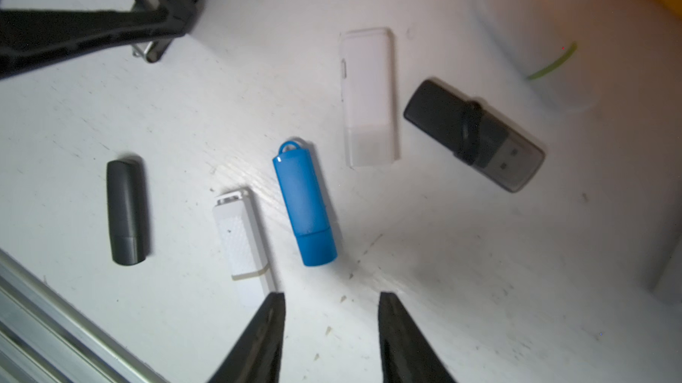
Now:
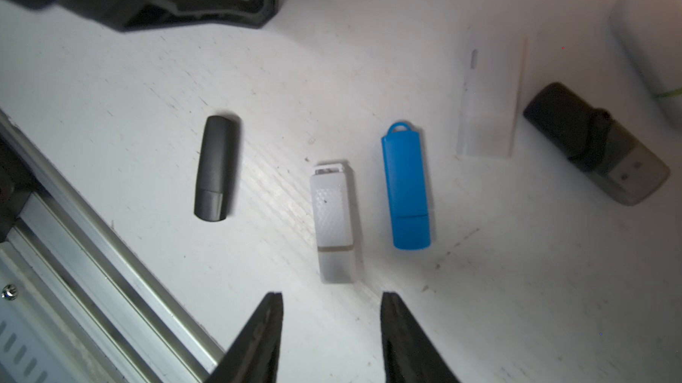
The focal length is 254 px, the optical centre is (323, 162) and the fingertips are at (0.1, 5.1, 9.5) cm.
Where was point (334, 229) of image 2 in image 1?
[242, 257]
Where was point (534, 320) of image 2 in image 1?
[448, 315]
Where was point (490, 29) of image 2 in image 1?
[356, 35]
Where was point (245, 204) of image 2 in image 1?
[163, 242]
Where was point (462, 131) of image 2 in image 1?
[347, 142]
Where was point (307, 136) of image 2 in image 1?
[207, 166]
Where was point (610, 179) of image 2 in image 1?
[491, 169]
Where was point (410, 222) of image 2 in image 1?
[312, 239]
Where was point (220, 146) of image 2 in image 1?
[125, 191]
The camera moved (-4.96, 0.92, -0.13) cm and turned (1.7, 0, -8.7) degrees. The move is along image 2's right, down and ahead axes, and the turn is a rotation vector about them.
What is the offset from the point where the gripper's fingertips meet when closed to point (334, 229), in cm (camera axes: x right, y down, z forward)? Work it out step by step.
Match in image 1: (242, 257)
Lens distortion: small
Without the rotation = (242, 257) rotated by (-1.7, 0, 8.7) degrees = (227, 252)
Shift in x = 227 - 334 = -107 px
Pixels from centre = 227 - 323 = -96 px
Depth = (focal length * move right - pixels from centre * move ahead) / shift = (254 * (-4.96) - (-96) * (-0.13)) / (-107) = (-1259.84 - 12.48) / (-107) = -1272.32 / (-107) = 11.9 cm
Right of the camera ≈ 0.5 cm
Down from the camera ≈ 2.9 cm
Offset = (right, down, depth) - fingertips = (0.5, 2.9, 11.9) - (0.1, 5.1, 9.5) = (0.4, -2.2, 2.4) cm
Between the fingers? no
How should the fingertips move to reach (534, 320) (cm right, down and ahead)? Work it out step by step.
Match in image 1: (448, 315)
Lens distortion: small
Without the rotation = (448, 315) rotated by (-1.7, 0, 8.7) degrees = (425, 343)
Shift in x = 425 - 534 = -109 px
Pixels from centre = 425 - 323 = 102 px
Depth = (focal length * move right - pixels from centre * move ahead) / shift = (254 * (-4.96) - 102 * (-0.13)) / (-109) = (-1259.84 - (-13.26)) / (-109) = -1246.58 / (-109) = 11.4 cm
Right of the camera ≈ 9.5 cm
Down from the camera ≈ 6.6 cm
Offset = (right, down, depth) - fingertips = (9.5, 6.6, 11.4) - (0.1, 5.1, 9.5) = (9.4, 1.5, 1.9) cm
Between the fingers? no
